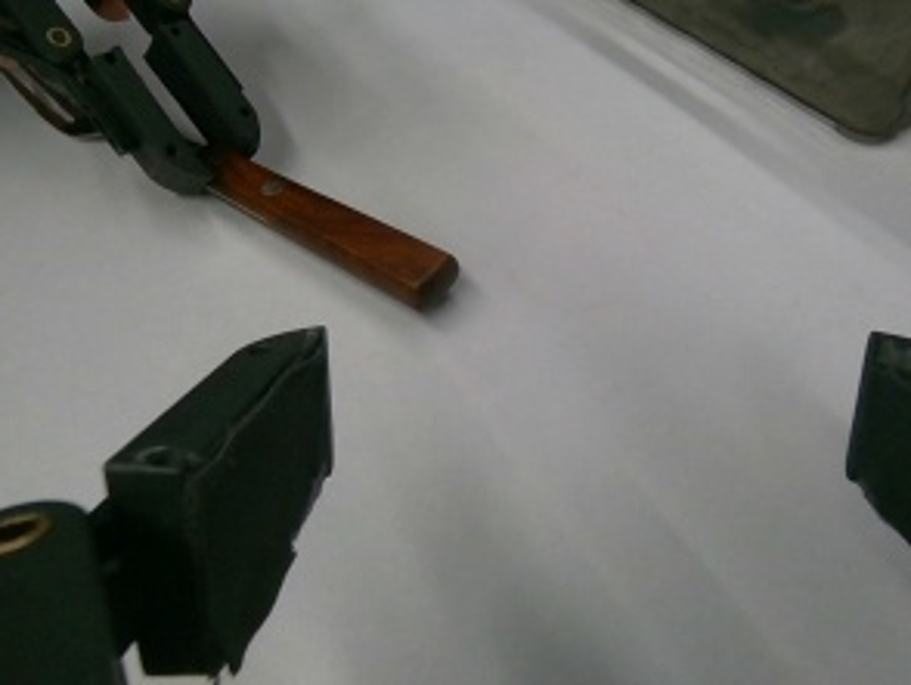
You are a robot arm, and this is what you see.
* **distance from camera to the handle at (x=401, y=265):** 167 millimeters
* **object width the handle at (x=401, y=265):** 14 millimeters
